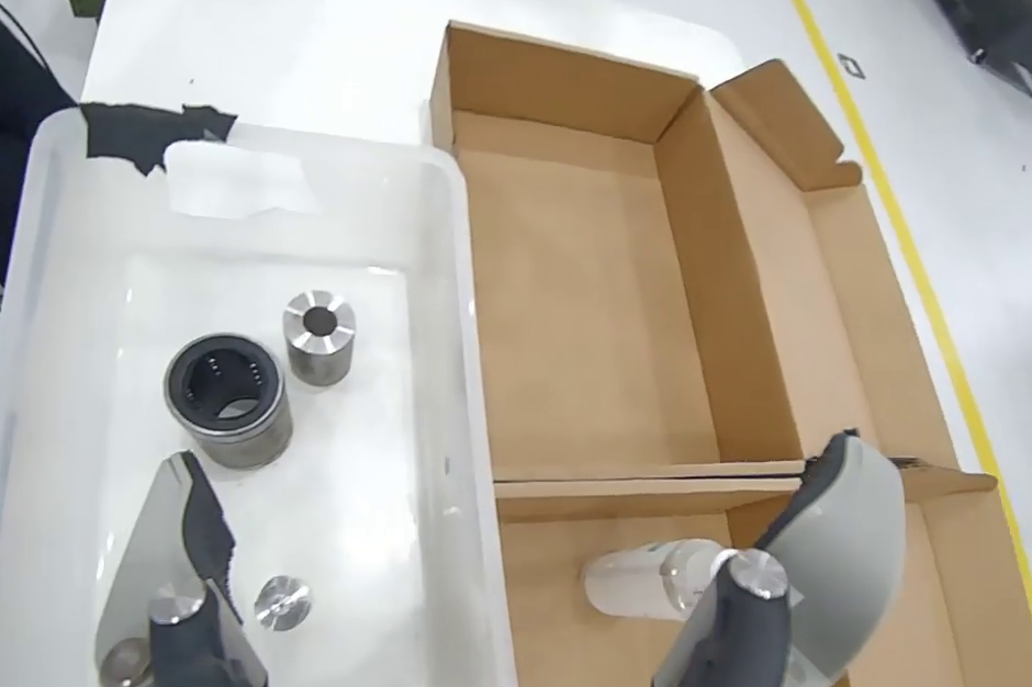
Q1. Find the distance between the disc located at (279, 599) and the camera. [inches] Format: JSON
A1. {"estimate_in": 9.3}

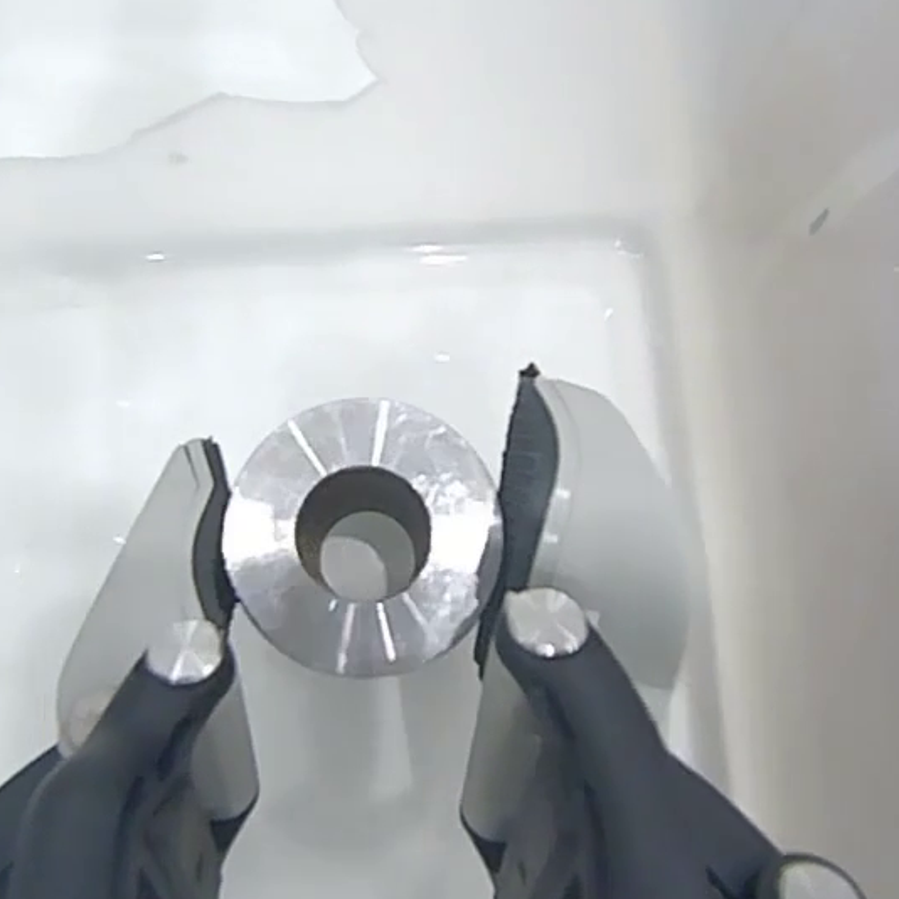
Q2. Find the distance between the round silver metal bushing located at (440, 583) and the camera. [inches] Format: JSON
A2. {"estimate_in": 4.2}

